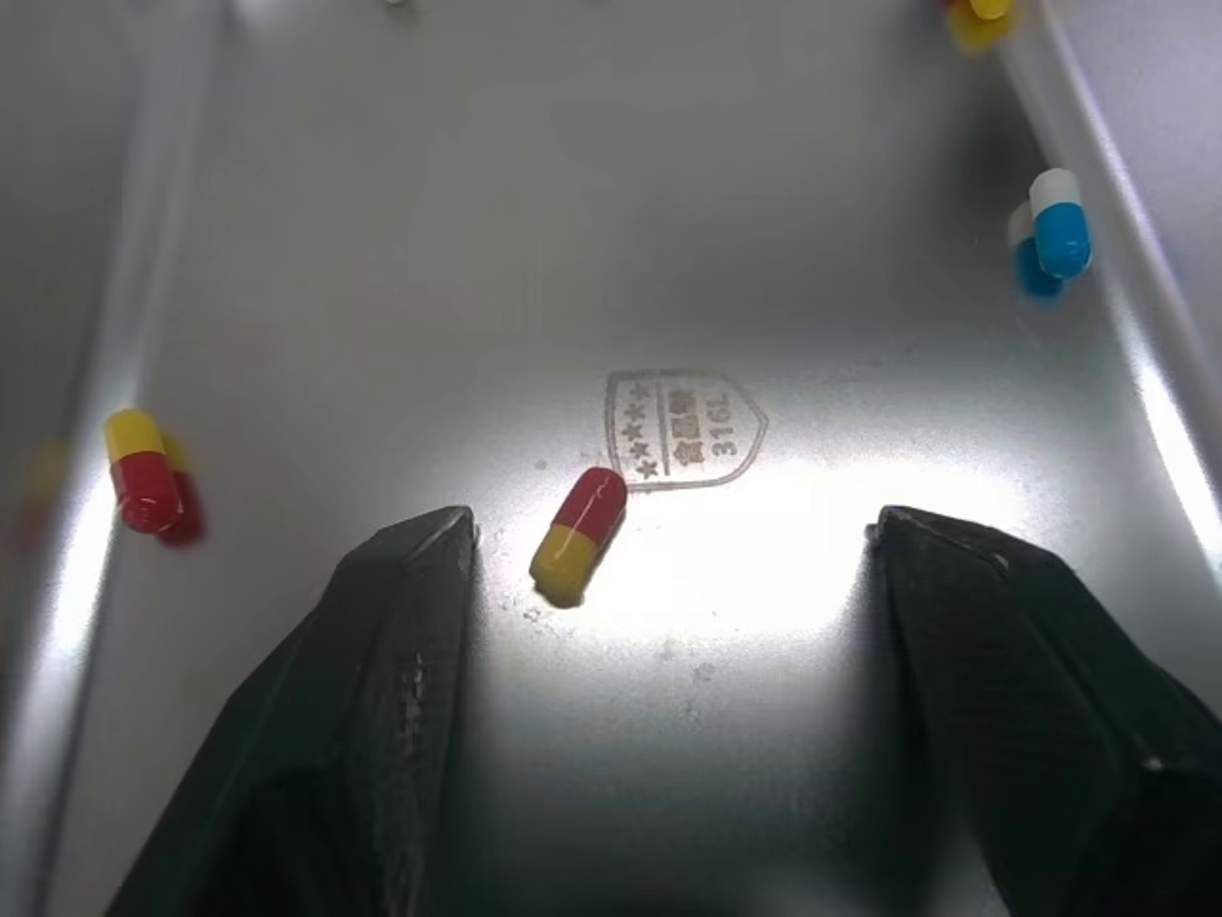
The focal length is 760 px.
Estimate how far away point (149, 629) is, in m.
0.103
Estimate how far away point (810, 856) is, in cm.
9.0
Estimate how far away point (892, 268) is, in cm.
12.4
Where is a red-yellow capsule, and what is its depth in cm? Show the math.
Position in the image: (579, 532)
Opposite edges: (546, 599), (614, 470)
Span in the image = sqrt((614 - 546)^2 + (599 - 470)^2) = 146 px
Physical span ≈ 2.0 cm
Distance from the camera = focal length * physical span / span in the image = 760 * 2.0 / 146 = 10.4 cm
